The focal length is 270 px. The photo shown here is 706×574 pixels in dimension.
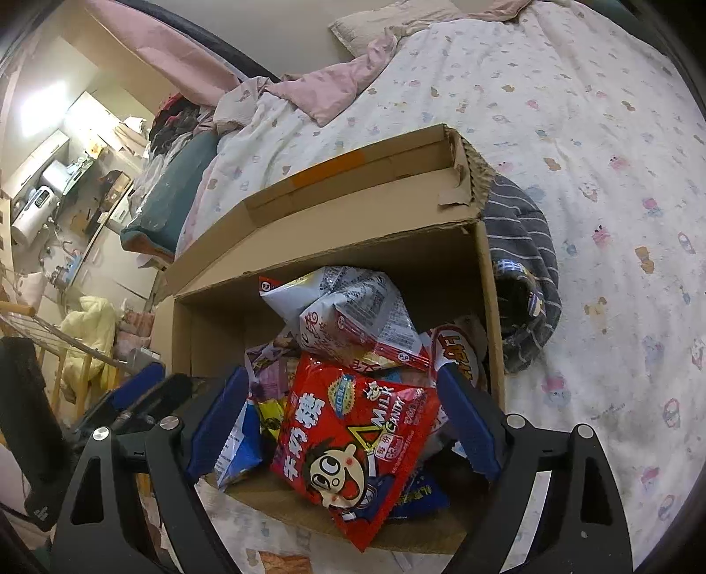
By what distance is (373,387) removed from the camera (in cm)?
14.5

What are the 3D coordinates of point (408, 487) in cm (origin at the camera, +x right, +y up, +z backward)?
(4.5, -13.0, -14.5)

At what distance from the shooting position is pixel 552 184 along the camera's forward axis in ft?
0.70

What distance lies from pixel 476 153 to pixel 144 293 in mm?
2778

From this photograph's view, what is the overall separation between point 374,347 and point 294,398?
0.07m

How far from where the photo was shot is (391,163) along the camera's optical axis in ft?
0.91

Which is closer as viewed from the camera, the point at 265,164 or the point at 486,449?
the point at 486,449

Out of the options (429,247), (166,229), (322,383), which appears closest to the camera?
(429,247)

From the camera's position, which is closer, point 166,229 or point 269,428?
point 269,428

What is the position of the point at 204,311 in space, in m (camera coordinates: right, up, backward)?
(-0.153, -0.019, -0.275)

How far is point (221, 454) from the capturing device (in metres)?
0.19

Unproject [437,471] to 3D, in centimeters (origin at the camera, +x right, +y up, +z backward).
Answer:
(6.7, -12.5, -15.3)

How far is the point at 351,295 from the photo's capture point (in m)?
0.14

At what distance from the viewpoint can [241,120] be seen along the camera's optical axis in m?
0.60

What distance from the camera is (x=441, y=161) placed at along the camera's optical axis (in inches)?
10.00

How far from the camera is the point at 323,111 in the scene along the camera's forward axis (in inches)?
22.38

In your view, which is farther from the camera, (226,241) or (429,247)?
(226,241)

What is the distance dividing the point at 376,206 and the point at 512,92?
1.224 ft

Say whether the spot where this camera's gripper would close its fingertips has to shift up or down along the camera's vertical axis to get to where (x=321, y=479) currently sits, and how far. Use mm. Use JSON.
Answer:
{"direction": "down", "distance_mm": 75}

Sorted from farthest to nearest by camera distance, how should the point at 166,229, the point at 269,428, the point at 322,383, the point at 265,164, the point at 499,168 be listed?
the point at 265,164 > the point at 166,229 > the point at 499,168 > the point at 269,428 > the point at 322,383

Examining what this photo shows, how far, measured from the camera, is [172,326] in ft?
0.79

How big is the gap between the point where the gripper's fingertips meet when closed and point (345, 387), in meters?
0.03

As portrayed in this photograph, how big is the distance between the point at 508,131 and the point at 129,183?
320.3 cm

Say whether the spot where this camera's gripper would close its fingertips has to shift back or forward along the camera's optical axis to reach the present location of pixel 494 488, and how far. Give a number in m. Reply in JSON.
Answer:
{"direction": "back", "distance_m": 0.083}

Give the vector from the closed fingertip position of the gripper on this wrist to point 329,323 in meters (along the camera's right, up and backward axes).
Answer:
(-0.008, 0.021, -0.010)

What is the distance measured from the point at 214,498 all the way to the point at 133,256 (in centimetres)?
265.5

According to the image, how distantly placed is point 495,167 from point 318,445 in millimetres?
338
